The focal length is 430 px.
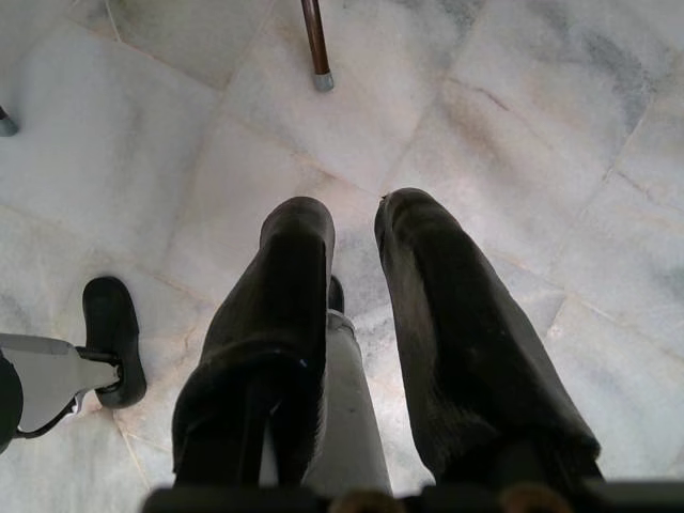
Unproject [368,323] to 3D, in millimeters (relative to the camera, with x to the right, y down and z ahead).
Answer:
(41, 109, 670)

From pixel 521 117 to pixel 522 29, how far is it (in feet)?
0.428

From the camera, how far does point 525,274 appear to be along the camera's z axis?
0.666 m

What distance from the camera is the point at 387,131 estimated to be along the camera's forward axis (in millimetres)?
648

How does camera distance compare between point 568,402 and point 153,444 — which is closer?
point 568,402

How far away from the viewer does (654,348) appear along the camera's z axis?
0.674m

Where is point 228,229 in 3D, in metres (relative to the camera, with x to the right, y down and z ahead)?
(-0.173, -0.036, 0.654)

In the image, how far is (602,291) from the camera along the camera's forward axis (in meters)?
0.668

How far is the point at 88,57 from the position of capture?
2.102ft

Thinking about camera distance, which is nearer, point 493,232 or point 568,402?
point 568,402

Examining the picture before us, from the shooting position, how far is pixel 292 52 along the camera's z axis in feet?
2.098

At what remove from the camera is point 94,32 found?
25.16 inches

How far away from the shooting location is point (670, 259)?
0.663 metres

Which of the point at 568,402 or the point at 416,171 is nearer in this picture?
the point at 568,402

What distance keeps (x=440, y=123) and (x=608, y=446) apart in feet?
1.896

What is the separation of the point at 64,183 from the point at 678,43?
0.951 metres

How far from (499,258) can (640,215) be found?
0.748ft

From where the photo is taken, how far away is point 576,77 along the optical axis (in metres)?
0.647

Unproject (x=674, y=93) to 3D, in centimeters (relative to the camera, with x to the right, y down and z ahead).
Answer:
(50.6, -24.2, 64.9)

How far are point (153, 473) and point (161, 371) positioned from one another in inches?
6.60

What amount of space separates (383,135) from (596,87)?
33.4 centimetres
